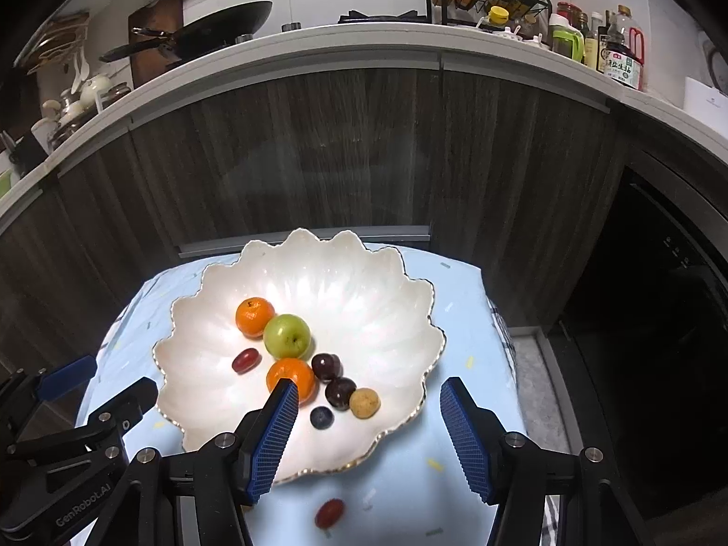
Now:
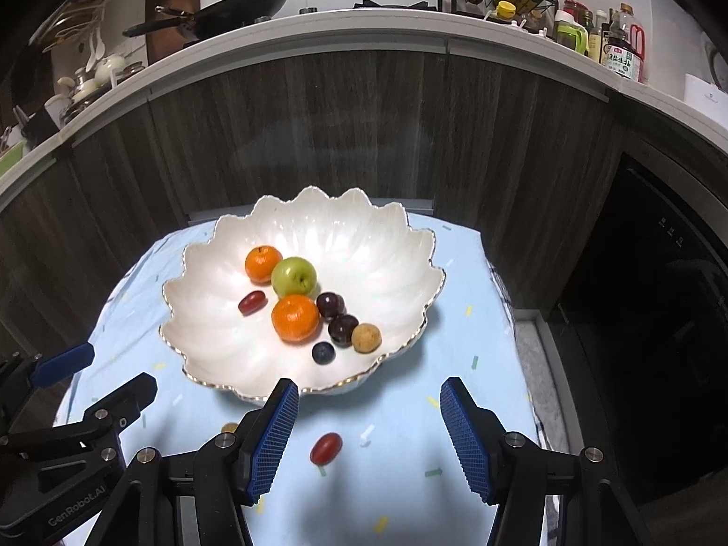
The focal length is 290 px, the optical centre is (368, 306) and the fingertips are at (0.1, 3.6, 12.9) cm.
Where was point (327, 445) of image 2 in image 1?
[331, 511]
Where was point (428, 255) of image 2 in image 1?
[427, 310]
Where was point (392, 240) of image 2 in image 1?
[388, 289]
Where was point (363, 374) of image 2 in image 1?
[363, 458]
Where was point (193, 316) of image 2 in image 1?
[186, 378]
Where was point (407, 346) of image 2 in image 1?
[407, 423]
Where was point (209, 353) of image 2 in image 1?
[205, 417]
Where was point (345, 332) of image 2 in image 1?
[342, 397]
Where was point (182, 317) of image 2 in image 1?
[175, 382]
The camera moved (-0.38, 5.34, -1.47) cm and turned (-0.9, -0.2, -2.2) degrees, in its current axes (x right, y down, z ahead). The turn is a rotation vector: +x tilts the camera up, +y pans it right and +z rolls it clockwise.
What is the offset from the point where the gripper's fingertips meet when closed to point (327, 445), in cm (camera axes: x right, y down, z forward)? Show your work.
Match in image 1: (331, 511)
Lens distortion: too large to triangulate
Depth: about 20.7 cm
Right of the camera: about -3.2 cm
Down from the camera: about 10.9 cm
Offset = (right, down, depth) - fingertips = (-3.2, 10.9, 20.7) - (0.1, 3.6, 12.9) = (-3.3, 7.3, 7.8) cm
Between the fingers? no
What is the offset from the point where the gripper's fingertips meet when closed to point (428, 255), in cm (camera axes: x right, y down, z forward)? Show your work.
Match in image 1: (427, 310)
Lens distortion: small
Without the rotation = (427, 310) rotated by (0.9, 0.2, 2.2) degrees = (428, 308)
Parallax in y = 308 - 255 = 53 px
Pixels from centre = 308 - 306 = 2 px
Depth = (focal length * move down - pixels from centre * move ahead) / parallax = (290 * 5.34 - 2 * (-1.47)) / 53 = (1548.6 - (-2.94)) / 53 = 1551.54 / 53 = 29.3 cm
Right of the camera: about 6.2 cm
Down from the camera: about -5.3 cm
Offset = (right, down, depth) - fingertips = (6.2, -5.3, 29.3) - (0.1, 3.6, 12.9) = (6.1, -8.9, 16.4) cm
Between the fingers? no
